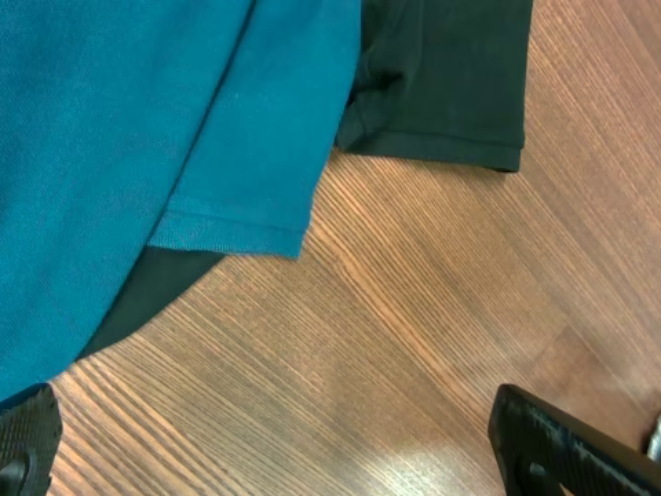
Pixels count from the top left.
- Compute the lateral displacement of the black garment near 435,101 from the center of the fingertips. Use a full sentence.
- Laterally, the black garment near 435,101 lies away from the gripper tips by 9.0 centimeters right.
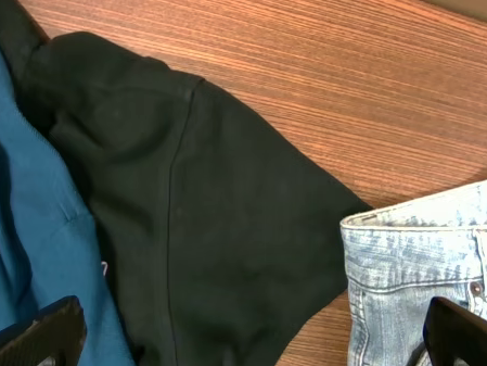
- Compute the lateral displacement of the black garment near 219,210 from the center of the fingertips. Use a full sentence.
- Laterally, the black garment near 219,210 lies away from the gripper tips by 2.6 centimeters left.
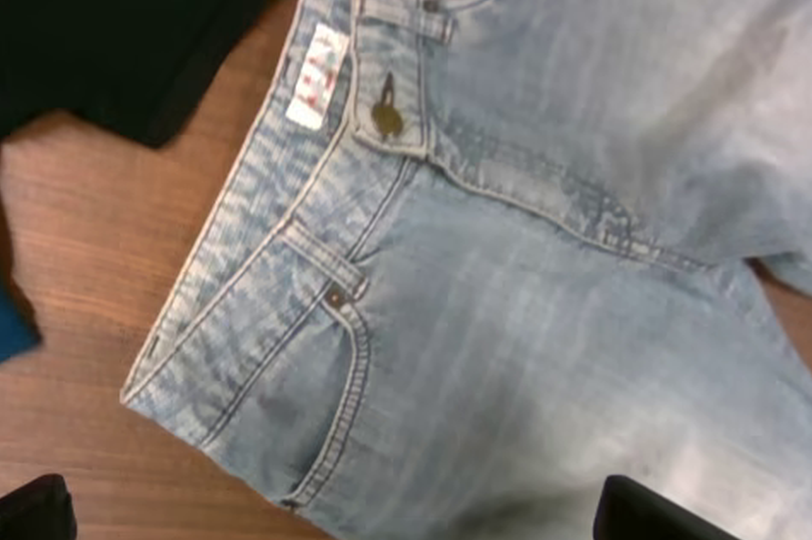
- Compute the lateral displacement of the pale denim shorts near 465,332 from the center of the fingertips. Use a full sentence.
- Laterally, the pale denim shorts near 465,332 lies away from the gripper tips by 7.0 centimeters right.
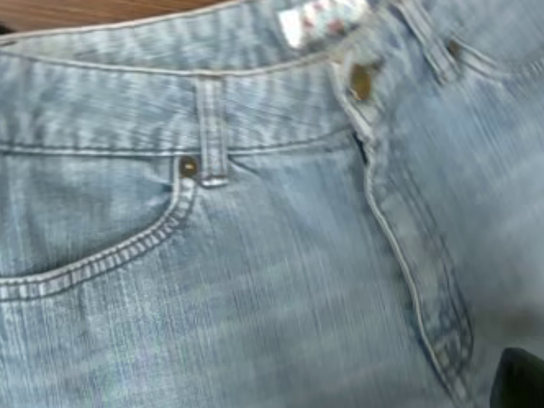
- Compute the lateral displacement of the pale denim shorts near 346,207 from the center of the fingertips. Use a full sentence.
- Laterally, the pale denim shorts near 346,207 lies away from the gripper tips by 5.5 centimeters right.
